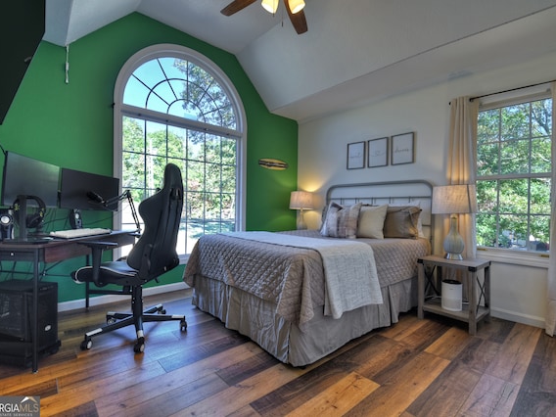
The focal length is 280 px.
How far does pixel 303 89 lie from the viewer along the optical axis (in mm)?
3703

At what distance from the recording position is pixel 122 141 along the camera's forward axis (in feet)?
10.3

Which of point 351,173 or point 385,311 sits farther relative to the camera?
point 351,173

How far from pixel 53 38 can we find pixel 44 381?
109 inches

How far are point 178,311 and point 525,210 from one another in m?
3.48

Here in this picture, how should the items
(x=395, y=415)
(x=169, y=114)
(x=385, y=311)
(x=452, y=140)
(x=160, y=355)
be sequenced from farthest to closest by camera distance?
(x=169, y=114), (x=452, y=140), (x=385, y=311), (x=160, y=355), (x=395, y=415)

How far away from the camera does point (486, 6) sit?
2096 mm

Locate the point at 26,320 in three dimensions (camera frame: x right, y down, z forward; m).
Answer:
(-1.58, 0.71, 1.82)

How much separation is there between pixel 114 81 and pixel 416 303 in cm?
391

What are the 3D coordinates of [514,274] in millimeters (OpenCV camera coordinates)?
(2226, 622, 2497)

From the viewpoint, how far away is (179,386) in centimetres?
160

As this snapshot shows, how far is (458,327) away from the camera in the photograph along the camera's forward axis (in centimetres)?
237

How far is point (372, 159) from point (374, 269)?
1954 millimetres

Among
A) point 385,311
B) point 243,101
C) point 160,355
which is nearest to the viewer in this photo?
point 160,355

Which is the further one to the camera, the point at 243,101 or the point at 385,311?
the point at 243,101

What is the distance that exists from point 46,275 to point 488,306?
411cm

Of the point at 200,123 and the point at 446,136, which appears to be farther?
the point at 200,123

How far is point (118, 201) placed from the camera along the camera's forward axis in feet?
9.75

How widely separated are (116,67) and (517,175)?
13.8ft

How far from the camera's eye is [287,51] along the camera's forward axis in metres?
3.49

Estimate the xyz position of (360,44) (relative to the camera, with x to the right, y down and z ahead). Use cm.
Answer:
(87, -172, 286)

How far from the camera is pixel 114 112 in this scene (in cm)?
301

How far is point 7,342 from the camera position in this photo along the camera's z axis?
183 centimetres
